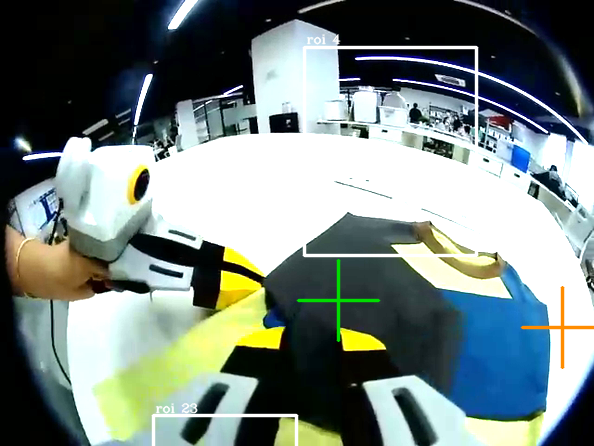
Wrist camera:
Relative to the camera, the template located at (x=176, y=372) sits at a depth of 10 centimeters.
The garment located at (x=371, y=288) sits 16 centimeters from the camera.
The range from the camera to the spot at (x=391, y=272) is 18 centimeters.
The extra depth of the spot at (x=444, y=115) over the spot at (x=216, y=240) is 334 centimeters.
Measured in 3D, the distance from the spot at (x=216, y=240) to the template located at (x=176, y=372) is 17 centimeters.
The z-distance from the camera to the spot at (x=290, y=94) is 224 centimeters.
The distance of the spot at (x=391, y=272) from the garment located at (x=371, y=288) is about 3 centimeters.
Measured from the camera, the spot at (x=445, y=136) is 172 centimeters away.
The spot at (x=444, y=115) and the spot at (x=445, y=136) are 351 centimeters apart.
